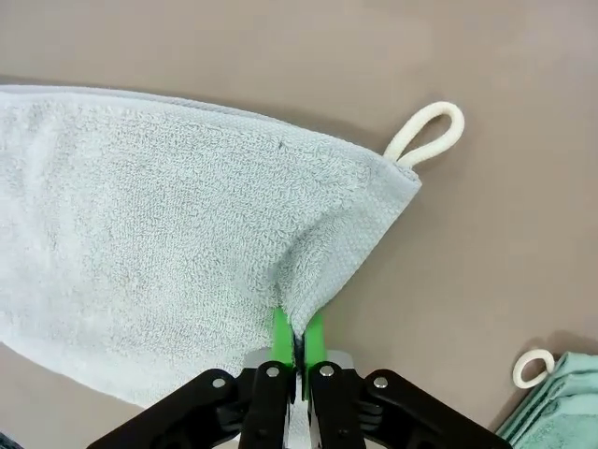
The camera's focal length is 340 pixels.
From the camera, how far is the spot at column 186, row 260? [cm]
Around 13.8 centimeters.

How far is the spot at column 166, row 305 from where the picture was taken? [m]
Around 0.145 meters.

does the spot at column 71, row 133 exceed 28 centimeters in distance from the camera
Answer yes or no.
No.

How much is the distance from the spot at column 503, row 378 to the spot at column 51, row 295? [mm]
Around 263 millimeters.

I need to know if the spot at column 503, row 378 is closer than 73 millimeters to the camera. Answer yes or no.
No.

